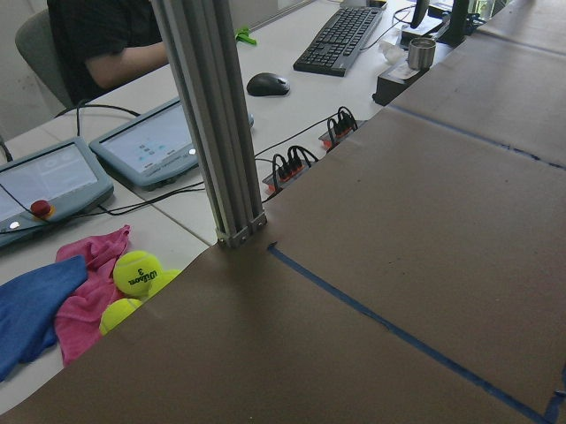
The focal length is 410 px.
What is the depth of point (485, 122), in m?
0.744
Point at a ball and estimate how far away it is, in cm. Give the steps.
Location: (134, 273)
Endpoints: (122, 292), (148, 253)
Size in the image = sqrt((148 - 122)^2 + (292 - 253)^2) = 47 px
True size ≈ 6.7 cm
Depth = focal length * true size / size in the image = 410 * 6.7 / 47 = 58.4 cm
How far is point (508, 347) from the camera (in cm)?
43.3
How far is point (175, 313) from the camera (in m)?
0.486
